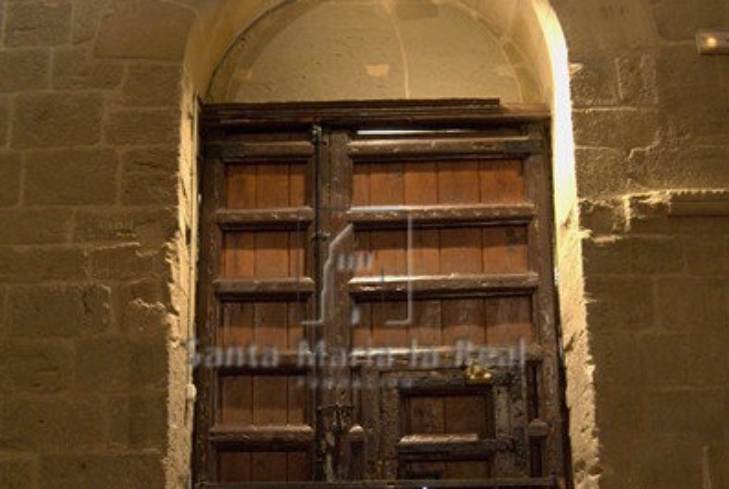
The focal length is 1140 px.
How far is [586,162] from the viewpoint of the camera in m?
4.79

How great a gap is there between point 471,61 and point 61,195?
2.19 meters

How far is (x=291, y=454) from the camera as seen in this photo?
5.04 meters

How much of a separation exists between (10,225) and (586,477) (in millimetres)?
2585

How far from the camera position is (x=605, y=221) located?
470 centimetres

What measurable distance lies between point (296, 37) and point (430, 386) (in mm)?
1964

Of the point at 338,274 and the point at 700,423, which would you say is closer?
the point at 700,423

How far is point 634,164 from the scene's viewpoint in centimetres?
480

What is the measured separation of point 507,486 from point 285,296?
1327 mm

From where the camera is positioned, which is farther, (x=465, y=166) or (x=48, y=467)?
(x=465, y=166)

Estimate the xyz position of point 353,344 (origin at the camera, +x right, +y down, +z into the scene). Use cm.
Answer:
(-5, 46, 519)

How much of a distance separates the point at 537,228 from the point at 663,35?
102cm

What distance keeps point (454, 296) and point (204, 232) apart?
1.21m

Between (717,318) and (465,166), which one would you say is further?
(465,166)

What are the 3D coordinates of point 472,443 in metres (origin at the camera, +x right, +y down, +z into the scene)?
(0.48, 0.88, 4.99)

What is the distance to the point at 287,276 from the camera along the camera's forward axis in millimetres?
5325

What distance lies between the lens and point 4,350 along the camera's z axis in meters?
4.58

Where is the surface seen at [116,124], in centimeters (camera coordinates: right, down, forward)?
(-106, -51, 492)

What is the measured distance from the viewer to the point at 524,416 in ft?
16.5

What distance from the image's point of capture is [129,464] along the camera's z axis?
173 inches

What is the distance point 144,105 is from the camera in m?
4.94
